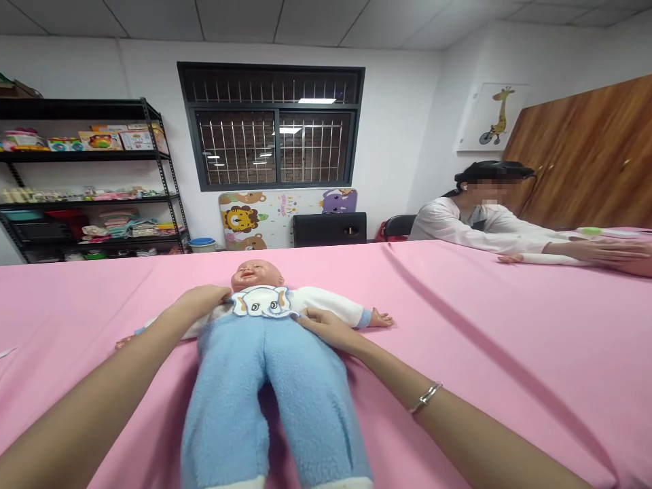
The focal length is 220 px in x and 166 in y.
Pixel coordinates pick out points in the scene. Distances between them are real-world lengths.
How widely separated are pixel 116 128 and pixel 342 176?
2195 mm

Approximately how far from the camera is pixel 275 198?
2227 millimetres

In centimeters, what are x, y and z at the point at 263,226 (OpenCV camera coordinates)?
(-68.8, -27.3, 232.7)

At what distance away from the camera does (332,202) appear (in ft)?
8.48

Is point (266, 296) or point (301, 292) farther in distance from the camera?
point (301, 292)

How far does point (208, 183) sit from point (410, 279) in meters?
2.16

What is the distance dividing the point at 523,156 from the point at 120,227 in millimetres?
4054

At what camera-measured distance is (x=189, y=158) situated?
1821 millimetres

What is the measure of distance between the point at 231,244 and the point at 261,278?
200.4 cm

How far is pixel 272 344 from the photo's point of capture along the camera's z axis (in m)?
0.29

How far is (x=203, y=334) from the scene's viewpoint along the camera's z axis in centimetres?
30.7

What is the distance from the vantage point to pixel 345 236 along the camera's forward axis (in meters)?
2.76

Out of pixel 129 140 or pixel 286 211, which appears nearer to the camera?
pixel 129 140

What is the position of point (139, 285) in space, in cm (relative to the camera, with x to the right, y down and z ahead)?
(-52.2, 15.8, 50.7)

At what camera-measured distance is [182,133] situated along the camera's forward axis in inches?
69.41

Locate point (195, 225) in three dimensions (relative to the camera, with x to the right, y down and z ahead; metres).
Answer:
(-1.409, -0.278, 2.102)

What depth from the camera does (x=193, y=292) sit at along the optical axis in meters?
0.33

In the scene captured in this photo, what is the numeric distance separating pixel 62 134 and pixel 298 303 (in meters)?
2.67

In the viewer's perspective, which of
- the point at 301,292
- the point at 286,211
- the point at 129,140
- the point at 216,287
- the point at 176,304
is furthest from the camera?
the point at 286,211

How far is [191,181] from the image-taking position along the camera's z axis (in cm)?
189.4

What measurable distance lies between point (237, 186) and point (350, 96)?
1.58 m

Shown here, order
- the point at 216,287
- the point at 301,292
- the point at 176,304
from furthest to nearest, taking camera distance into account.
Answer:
the point at 301,292 → the point at 216,287 → the point at 176,304
